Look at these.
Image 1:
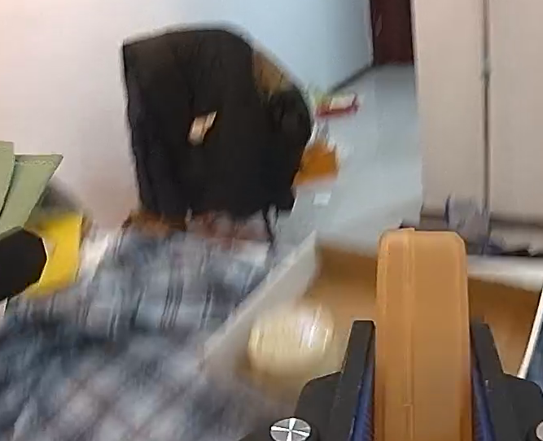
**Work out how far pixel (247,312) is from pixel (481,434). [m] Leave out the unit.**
0.4

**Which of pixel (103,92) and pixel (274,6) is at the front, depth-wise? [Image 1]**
pixel (103,92)

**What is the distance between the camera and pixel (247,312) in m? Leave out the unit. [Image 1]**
0.4

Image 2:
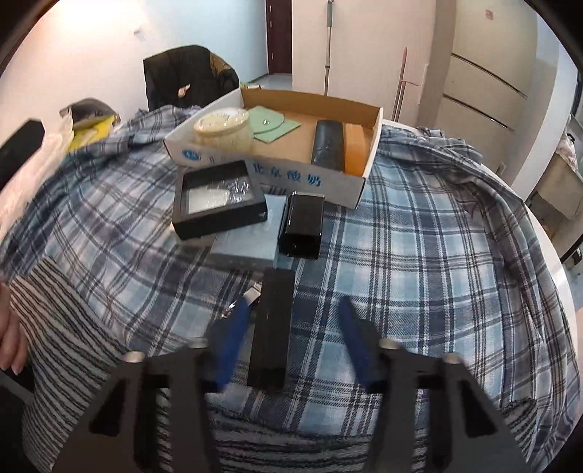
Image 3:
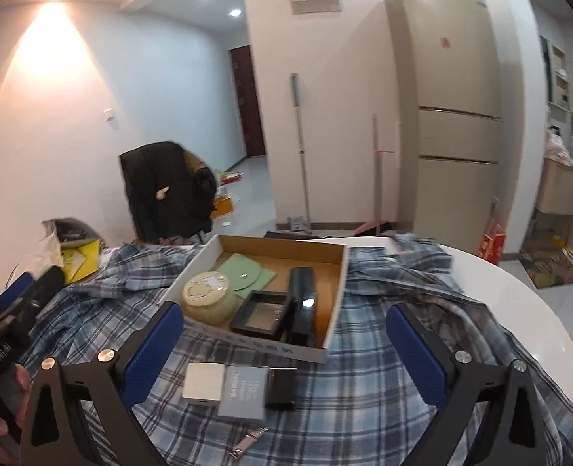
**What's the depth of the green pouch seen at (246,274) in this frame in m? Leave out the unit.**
0.4

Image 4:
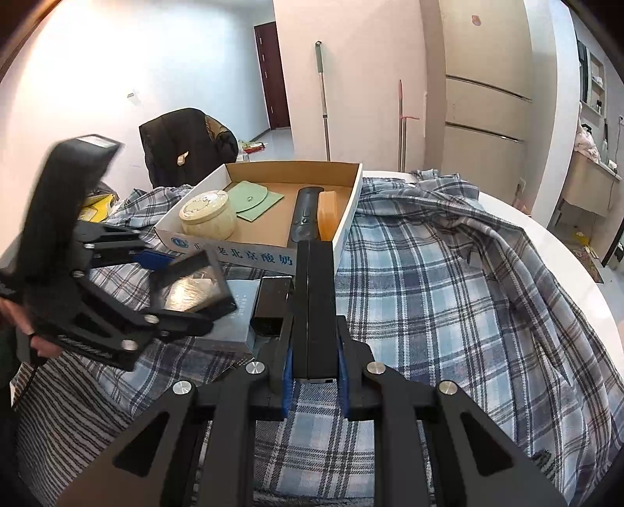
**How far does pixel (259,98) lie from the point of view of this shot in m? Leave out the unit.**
3.4

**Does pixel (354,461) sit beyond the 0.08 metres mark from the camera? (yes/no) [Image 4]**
Yes.

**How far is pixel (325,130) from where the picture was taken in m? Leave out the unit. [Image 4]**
1.5

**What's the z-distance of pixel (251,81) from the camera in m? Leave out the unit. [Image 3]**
3.7

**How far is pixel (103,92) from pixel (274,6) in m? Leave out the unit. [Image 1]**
1.5

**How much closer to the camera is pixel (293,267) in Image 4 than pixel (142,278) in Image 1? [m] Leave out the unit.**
0.3

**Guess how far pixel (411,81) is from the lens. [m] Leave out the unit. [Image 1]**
3.9

